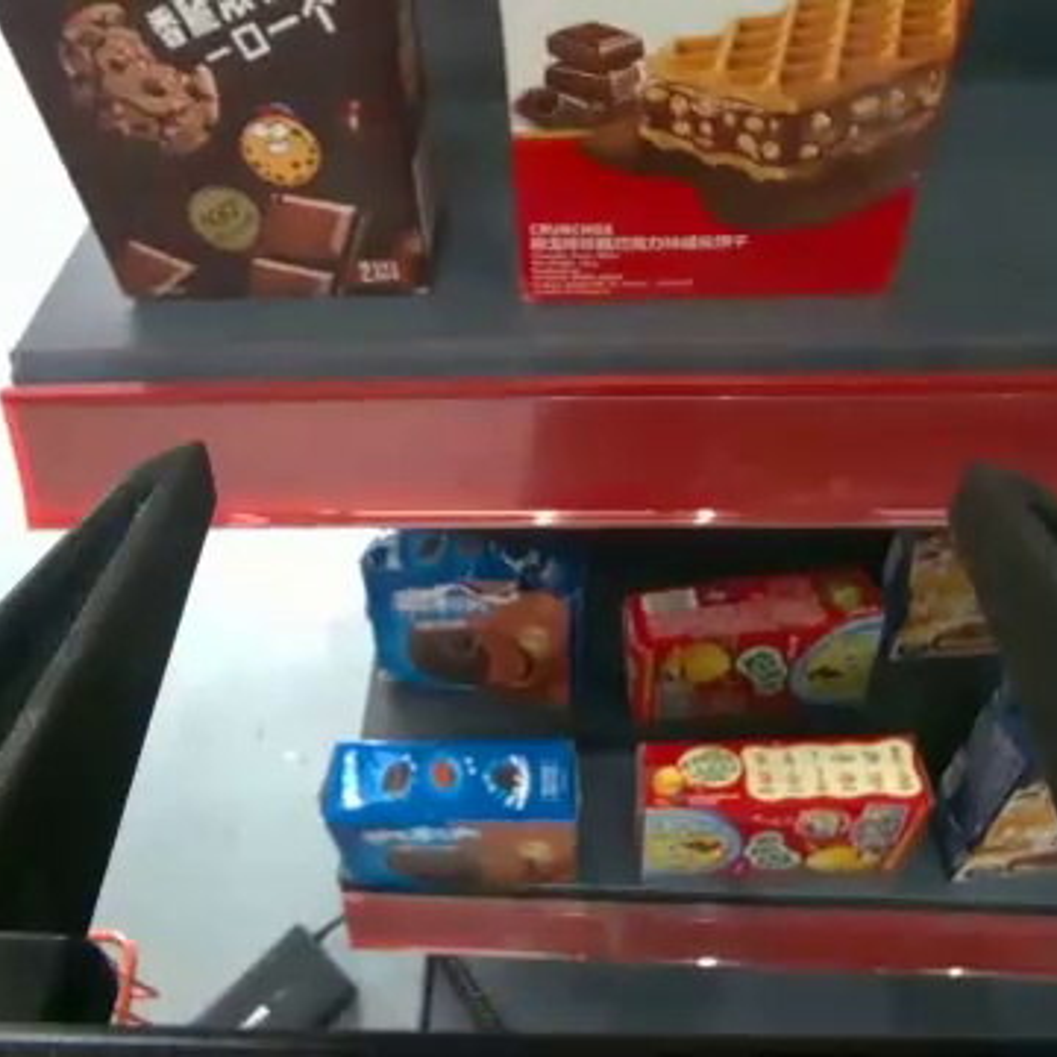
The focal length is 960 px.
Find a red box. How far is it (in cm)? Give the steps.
Location: (761, 808)
Edges: (644, 810), (929, 803)
Apparent span = sqrt((929 - 644)**2 + (810 - 803)**2) = 285 px
True span ~ 14.6 cm
Distance = focal length * true span / apparent span = 960 * 14.6 / 285 = 49.2 cm
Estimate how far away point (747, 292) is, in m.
0.241
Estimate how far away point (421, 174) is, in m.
0.245
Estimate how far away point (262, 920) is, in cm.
108.8
